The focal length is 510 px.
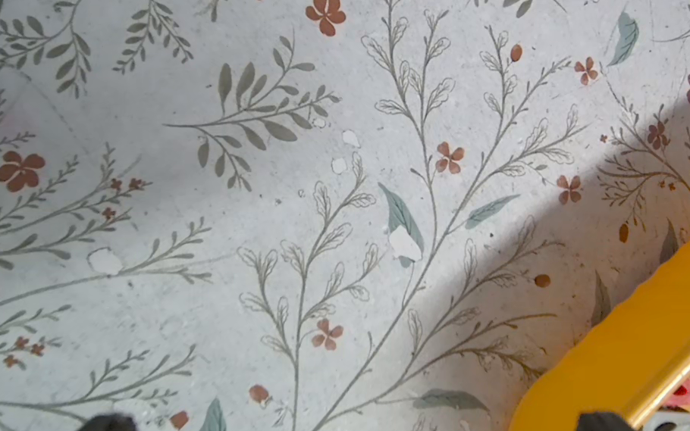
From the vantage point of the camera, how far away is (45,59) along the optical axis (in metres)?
0.193

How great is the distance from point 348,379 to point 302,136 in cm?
9.6

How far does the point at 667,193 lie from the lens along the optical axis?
0.245 m

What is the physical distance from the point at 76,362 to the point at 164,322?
0.032 meters

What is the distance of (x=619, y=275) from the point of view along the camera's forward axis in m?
0.242

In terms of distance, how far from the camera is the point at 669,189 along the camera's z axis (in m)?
0.245

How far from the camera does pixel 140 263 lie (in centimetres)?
20.3

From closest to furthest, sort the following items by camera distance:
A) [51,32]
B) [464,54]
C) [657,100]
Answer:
[51,32] → [464,54] → [657,100]

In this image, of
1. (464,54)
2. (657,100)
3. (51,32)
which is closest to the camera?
(51,32)

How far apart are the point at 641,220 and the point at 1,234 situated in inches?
10.73

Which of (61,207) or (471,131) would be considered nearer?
(61,207)

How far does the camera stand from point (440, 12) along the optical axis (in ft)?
0.716

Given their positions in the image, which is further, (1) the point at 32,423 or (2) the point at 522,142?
(2) the point at 522,142

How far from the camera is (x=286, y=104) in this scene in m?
0.211

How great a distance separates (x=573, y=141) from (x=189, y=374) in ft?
0.629

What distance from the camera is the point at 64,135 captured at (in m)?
0.196

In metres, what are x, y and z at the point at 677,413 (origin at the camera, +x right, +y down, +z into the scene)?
(0.157, 0.086, 0.240)

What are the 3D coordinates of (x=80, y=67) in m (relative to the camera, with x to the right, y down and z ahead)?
(-0.099, -0.054, 0.196)

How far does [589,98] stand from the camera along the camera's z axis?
234 mm

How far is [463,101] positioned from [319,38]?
0.226 feet

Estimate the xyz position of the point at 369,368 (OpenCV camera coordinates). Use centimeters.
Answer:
(1.1, 5.8, 22.2)

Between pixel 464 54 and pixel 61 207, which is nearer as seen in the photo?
pixel 61 207
